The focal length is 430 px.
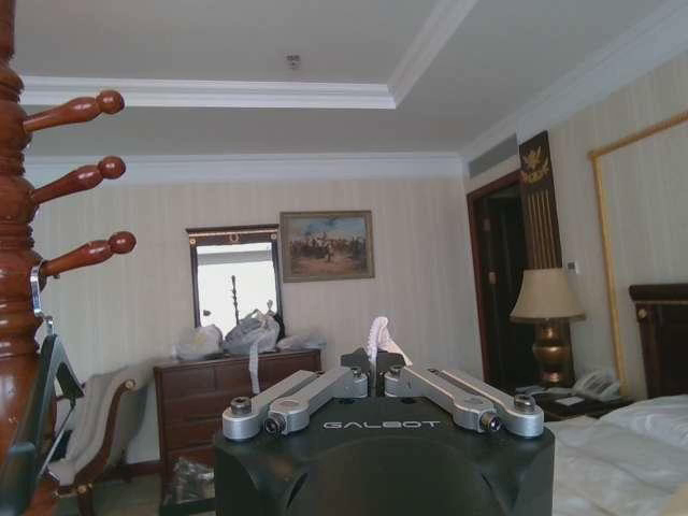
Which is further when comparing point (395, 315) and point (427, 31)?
point (395, 315)

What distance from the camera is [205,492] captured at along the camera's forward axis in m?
2.678

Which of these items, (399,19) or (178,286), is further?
(178,286)

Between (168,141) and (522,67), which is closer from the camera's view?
(522,67)

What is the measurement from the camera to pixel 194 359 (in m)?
3.058

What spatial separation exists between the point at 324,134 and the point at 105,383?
7.588 ft

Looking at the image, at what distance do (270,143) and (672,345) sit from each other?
2.922 m

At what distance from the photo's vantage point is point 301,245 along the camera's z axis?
12.075 ft

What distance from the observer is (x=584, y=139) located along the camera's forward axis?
2589 millimetres

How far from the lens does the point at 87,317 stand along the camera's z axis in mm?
3285

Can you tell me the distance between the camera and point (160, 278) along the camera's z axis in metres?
3.425

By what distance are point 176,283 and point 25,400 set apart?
310.6 cm

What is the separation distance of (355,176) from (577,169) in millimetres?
1835

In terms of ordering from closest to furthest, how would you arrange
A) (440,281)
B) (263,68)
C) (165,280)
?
(263,68)
(165,280)
(440,281)

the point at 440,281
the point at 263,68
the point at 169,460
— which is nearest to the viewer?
the point at 263,68

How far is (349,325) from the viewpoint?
12.240ft

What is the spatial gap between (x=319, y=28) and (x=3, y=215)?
2015mm

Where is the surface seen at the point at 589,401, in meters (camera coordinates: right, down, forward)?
(1.291, 0.731, 2.234)

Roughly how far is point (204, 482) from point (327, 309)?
5.224ft

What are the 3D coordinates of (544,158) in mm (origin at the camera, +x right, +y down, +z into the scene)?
(1373, -731, 2925)

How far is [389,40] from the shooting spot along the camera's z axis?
231.0 cm

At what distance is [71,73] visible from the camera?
7.734ft

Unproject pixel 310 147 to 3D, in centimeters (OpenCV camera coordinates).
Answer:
(-30.6, -97.8, 356.6)
